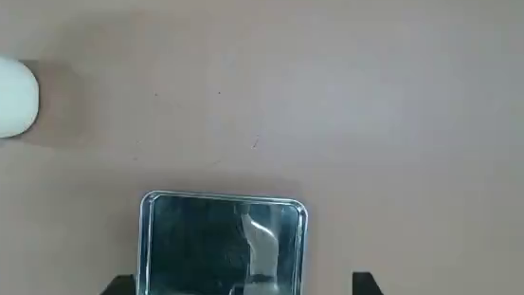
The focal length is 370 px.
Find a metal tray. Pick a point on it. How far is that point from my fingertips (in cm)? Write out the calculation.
Where the fingertips would meet: at (247, 275), depth ≈ 15.6 cm
Metal tray: at (221, 256), depth ≈ 58.7 cm
Ahead = object depth - fingertip depth = 58.7 - 15.6 = 43.1 cm
Right of the fingertips ≈ -6.5 cm
Down from the fingertips ≈ 12.1 cm
Total distance = √(ahead² + right² + down²) = √(43.1² + (-6.5)² + 12.1²) = 45.2 cm
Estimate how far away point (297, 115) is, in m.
0.59
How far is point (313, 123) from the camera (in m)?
0.58
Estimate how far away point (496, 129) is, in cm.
57.6
